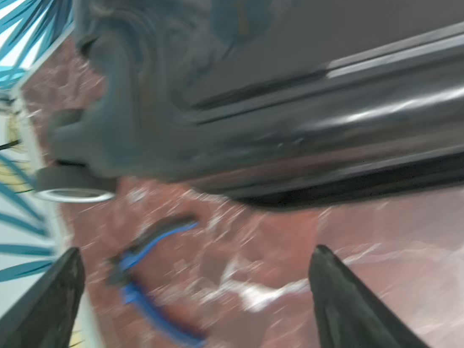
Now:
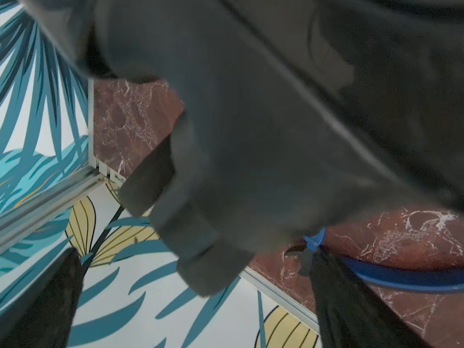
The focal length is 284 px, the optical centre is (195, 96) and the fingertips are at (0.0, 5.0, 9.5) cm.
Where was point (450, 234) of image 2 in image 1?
[206, 308]
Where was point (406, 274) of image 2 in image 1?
[166, 324]
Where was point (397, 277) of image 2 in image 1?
[160, 320]
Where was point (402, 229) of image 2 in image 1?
[184, 288]
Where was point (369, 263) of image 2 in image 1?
[149, 303]
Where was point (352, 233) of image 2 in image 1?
[155, 272]
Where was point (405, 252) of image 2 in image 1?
[175, 307]
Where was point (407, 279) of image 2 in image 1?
[164, 325]
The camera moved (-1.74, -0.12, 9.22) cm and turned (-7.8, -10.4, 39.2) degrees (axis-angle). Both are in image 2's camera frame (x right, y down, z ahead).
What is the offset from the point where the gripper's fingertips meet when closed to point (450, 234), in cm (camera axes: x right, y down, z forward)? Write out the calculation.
Same point in image 1: (206, 308)
Lens distortion: small, but non-square pixels can throw off triangulation
Depth by eye ≈ 23.5 cm
Right of the camera ≈ 21.2 cm
Down from the camera ≈ 10.7 cm
Offset = (right, down, depth) - fingertips = (21.2, 10.7, 23.5) - (0.0, 5.0, 9.5) = (21.2, 5.7, 14.0) cm
Between the fingers? no
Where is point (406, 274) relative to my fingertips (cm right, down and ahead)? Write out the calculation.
Same point in image 1: (166, 324)
Lens distortion: small, but non-square pixels can throw off triangulation
Depth by eye ≈ 25.6 cm
Right of the camera ≈ 19.2 cm
Down from the camera ≈ 15.1 cm
Offset = (right, down, depth) - fingertips = (19.2, 15.1, 25.6) - (0.0, 5.0, 9.5) = (19.2, 10.1, 16.1) cm
Between the fingers? no
